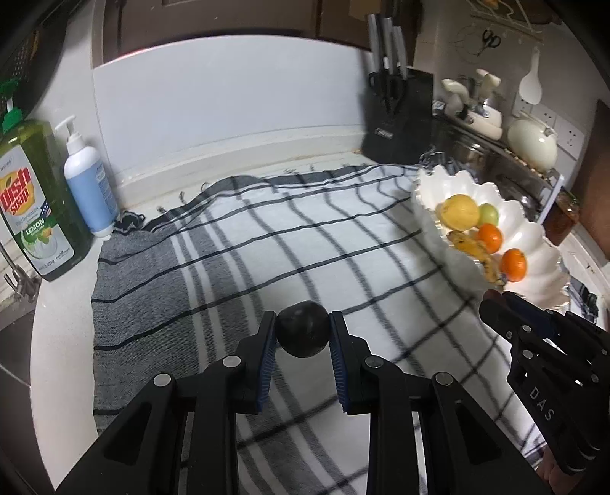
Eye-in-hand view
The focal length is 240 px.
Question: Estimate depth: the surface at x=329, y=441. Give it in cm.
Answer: I'd say 12.9 centimetres.

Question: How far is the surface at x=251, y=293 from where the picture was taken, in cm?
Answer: Somewhere near 21.6 centimetres.

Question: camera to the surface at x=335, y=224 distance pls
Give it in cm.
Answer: About 29.5 centimetres from the camera.

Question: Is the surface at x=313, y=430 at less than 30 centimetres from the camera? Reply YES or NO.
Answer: YES

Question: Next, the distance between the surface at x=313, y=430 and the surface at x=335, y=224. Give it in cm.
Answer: I get 23.3 centimetres.

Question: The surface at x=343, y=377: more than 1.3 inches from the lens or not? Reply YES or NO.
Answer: YES

